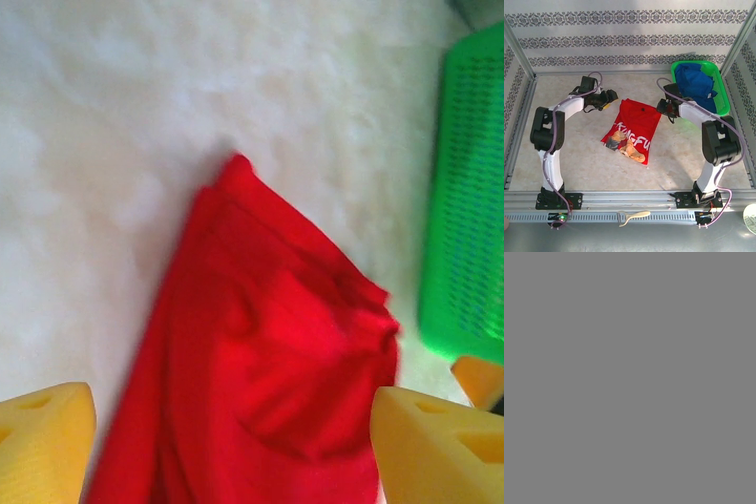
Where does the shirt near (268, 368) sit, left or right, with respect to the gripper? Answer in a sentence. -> To grasp the shirt near (268, 368), the jaws have to slide right.
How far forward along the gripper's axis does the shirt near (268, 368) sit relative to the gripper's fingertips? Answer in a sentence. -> The forward distance from the fingertips along the approach axis to the shirt near (268, 368) is 9.5 cm.
